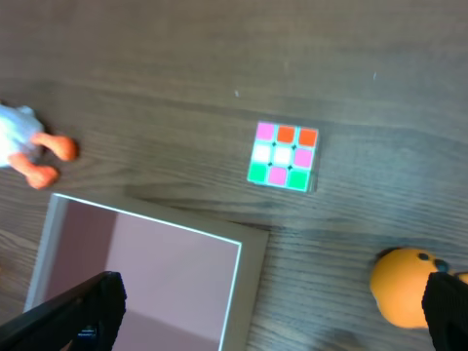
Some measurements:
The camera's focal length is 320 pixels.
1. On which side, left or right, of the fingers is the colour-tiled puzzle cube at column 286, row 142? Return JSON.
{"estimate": "right"}
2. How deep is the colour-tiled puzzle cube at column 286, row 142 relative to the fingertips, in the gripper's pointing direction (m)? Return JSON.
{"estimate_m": 0.196}
